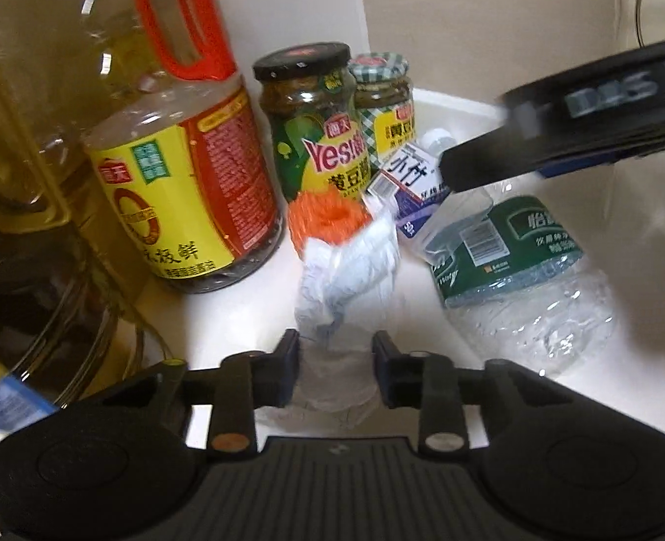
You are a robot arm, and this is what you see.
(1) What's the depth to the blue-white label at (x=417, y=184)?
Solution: 213 millimetres
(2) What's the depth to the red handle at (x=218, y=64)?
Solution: 169 millimetres
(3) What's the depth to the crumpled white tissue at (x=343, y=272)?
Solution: 167 millimetres
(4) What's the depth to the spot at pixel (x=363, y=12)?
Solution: 278 millimetres
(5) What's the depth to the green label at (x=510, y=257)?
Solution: 191 millimetres
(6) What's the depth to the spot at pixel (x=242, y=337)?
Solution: 214 millimetres
